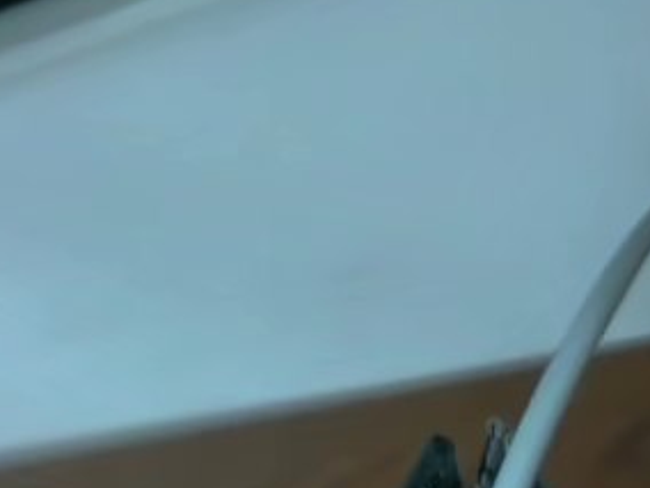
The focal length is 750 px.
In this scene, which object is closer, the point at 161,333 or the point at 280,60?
the point at 280,60

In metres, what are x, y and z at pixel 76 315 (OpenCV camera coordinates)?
(-0.192, 0.056, 0.627)

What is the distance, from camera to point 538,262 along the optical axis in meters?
0.505

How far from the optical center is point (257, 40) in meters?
0.424

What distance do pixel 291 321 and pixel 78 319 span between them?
173 mm

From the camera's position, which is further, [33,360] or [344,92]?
[33,360]

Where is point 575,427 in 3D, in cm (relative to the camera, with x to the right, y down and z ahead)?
(18.4, 13.5, 52.6)

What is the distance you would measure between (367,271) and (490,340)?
0.119 m

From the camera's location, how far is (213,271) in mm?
564

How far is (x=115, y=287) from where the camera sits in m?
0.595

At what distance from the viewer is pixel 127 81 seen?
46.0 centimetres

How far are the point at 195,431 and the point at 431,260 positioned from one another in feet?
1.006

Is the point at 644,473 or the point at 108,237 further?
the point at 108,237

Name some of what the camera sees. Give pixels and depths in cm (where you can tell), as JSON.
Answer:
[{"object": "white strip", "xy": [410, 166], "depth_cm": 46.5}, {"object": "white cable", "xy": [607, 317]}]

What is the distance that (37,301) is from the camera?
2.043ft

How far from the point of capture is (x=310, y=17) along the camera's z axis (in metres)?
0.408

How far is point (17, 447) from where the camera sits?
2.628ft

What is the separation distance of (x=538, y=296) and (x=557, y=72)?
7.41 inches
